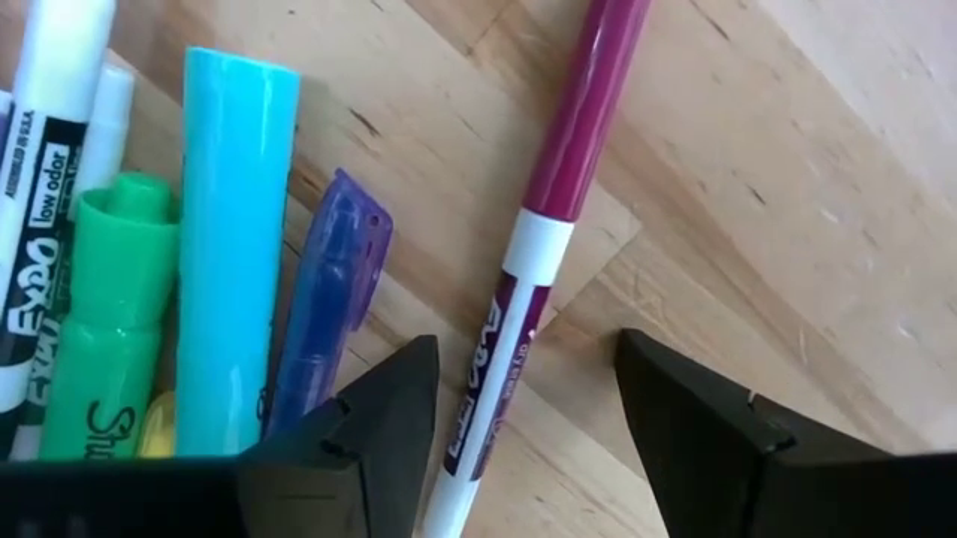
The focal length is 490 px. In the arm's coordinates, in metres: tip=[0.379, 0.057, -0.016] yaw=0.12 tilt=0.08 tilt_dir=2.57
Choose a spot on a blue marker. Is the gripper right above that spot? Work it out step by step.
Blue marker: at (350, 230)
Spot straight below the gripper: (533, 352)
Gap right in the picture ≈ -0.033 m
Gap up in the picture ≈ 0.032 m
Picture right, in the arm's axes = (cos(yaw), sin(yaw)) = (cos(0.12), sin(0.12)) = (0.993, 0.120)
Picture up, in the arm's axes = (-sin(yaw), cos(yaw)) = (-0.120, 0.993)
Move = gap right × picture right + gap up × picture up = -0.033 × (0.993, 0.120) + 0.032 × (-0.120, 0.993) = (-0.037, 0.028) m
Target = tip + move = (0.379, 0.057) + (-0.037, 0.028) = (0.342, 0.085) m
Length of the move = √((-0.037)² + 0.028²) = 0.046 m
Lined up (within 0.02 m)? 0.046 ≥ 0.02, so no
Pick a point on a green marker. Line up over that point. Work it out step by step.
Green marker: at (127, 229)
Spot straight below the gripper: (533, 352)
Gap right in the picture ≈ -0.066 m
Gap up in the picture ≈ 0.034 m
Picture right, in the arm's axes = (cos(yaw), sin(yaw)) = (cos(0.12), sin(0.12)) = (0.993, 0.120)
Picture up, in the arm's axes = (-sin(yaw), cos(yaw)) = (-0.120, 0.993)
Move = gap right × picture right + gap up × picture up = -0.066 × (0.993, 0.120) + 0.034 × (-0.120, 0.993) = (-0.070, 0.026) m
Target = tip + move = (0.379, 0.057) + (-0.070, 0.026) = (0.309, 0.083) m
Length of the move = √((-0.070)² + 0.026²) = 0.075 m
Already lined up (within 0.02 m)? 0.075 ≥ 0.02, so no
